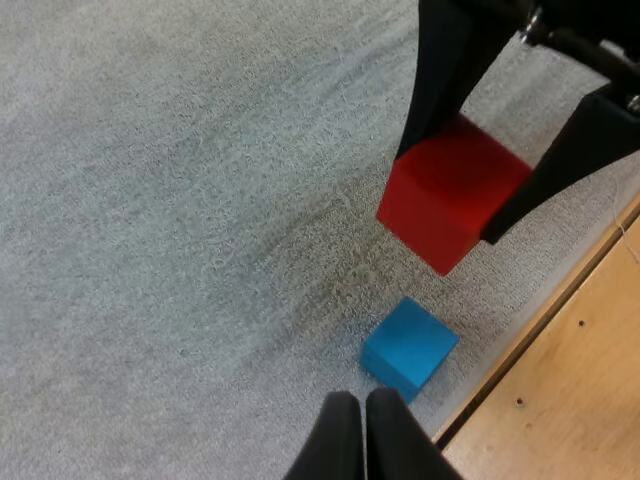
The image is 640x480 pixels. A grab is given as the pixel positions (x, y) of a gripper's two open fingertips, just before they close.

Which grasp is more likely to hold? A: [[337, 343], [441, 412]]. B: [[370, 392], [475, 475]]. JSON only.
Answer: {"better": "A", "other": "slips"}

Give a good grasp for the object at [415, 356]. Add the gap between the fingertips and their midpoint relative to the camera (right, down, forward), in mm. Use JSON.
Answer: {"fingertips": [[360, 338], [428, 397]], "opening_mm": 52, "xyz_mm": [37, 69, 363]}

